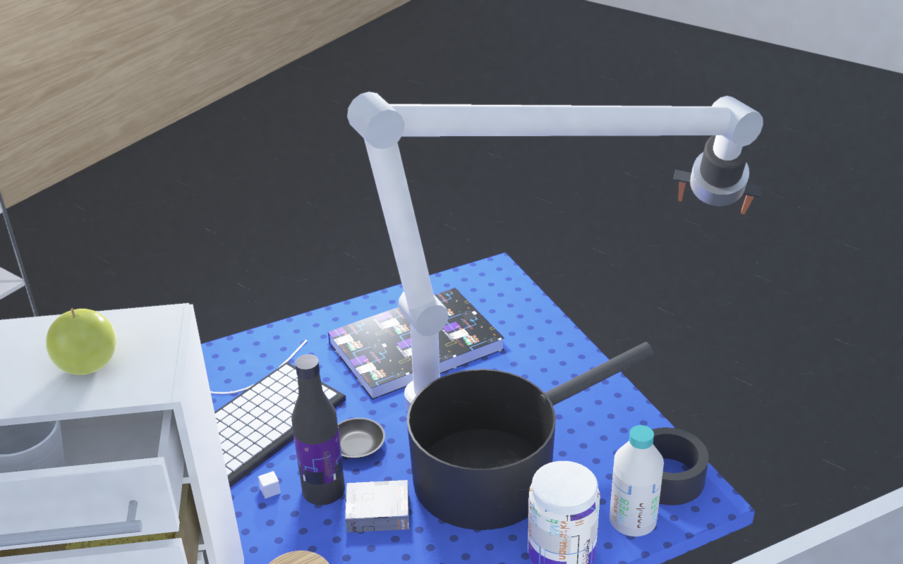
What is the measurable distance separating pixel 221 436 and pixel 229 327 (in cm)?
146.3

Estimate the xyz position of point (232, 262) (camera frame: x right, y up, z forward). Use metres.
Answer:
(-0.656, 0.058, 3.293)

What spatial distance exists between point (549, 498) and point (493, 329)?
0.483 m

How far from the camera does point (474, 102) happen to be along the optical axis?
4.121m

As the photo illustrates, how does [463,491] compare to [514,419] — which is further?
[514,419]

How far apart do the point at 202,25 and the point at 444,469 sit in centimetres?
298.3

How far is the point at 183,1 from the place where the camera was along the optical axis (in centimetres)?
390.0

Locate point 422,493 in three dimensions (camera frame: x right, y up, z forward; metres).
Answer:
(-0.039, -0.287, 1.487)

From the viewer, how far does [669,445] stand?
155.1 cm

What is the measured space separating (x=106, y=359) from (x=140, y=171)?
2801 millimetres

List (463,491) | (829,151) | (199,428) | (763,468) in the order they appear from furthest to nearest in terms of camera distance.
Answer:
(829,151), (763,468), (463,491), (199,428)

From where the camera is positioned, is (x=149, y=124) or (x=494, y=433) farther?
(x=149, y=124)

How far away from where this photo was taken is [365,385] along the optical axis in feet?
5.571

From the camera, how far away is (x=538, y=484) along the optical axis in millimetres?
1357

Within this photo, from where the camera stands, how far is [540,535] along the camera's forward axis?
1.367 meters

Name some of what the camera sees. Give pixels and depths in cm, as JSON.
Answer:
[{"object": "book", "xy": [389, 344], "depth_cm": 175.6}, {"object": "pot", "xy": [489, 437], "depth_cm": 160.5}]

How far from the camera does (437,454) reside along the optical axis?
62.20 inches

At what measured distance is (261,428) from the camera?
5.297ft
